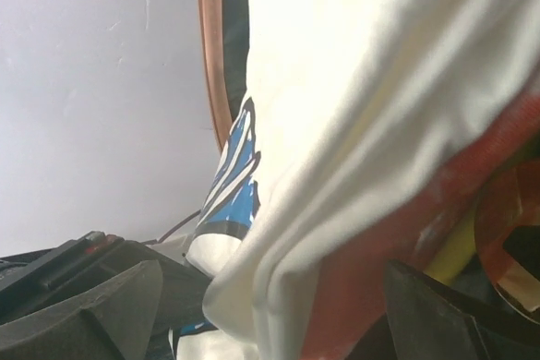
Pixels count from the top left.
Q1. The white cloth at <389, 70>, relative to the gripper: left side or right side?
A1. right

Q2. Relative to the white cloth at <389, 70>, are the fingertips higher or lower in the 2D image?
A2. lower

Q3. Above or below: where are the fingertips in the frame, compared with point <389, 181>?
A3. below

